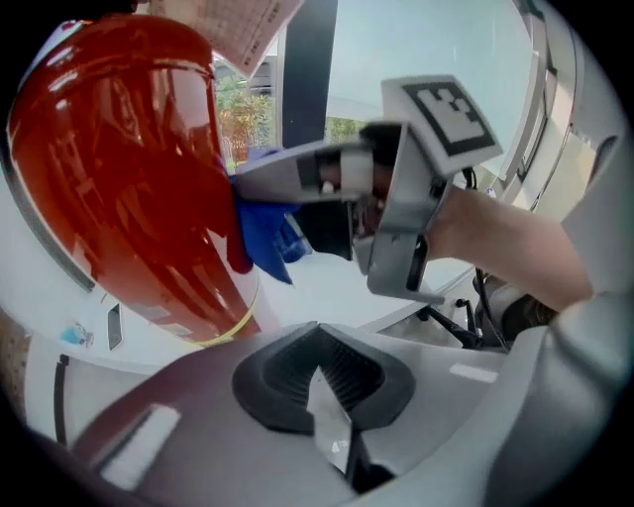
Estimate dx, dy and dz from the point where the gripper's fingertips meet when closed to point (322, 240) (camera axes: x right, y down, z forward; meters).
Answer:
(-0.001, -0.064, 0.036)

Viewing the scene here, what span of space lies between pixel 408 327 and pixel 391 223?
85.0 cm

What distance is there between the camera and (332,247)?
14.6 cm

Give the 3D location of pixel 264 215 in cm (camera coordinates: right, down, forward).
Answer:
(-4.4, -3.1, 12.4)

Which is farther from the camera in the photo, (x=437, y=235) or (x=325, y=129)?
(x=325, y=129)

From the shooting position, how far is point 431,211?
75 millimetres

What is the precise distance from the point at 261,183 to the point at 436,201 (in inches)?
4.80

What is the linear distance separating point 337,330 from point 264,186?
0.368ft

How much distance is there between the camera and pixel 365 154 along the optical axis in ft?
0.29

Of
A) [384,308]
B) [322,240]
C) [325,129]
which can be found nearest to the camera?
[322,240]

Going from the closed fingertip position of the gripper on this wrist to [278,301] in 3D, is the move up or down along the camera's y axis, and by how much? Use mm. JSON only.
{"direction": "down", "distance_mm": 72}

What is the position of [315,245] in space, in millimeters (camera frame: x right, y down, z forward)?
(0, -6, 149)

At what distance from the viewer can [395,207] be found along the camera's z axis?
81 mm

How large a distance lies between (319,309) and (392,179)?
1.089 ft

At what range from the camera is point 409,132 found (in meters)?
0.06

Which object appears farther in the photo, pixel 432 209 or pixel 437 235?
pixel 437 235

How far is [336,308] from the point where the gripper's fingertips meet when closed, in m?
0.26

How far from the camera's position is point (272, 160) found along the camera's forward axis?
10.1 cm

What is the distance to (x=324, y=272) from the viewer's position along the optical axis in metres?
0.42

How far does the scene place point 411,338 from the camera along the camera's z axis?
63.1 centimetres

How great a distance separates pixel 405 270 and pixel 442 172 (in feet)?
0.24

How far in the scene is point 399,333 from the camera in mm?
652

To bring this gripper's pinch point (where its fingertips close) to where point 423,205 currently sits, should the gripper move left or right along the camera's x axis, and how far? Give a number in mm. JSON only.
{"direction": "right", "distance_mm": 56}

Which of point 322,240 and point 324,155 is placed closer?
point 324,155

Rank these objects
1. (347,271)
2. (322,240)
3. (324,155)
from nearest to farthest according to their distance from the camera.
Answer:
(324,155)
(322,240)
(347,271)

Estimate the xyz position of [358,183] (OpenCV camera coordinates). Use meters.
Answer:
(0.030, -0.048, 0.099)

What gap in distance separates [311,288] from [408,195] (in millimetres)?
343
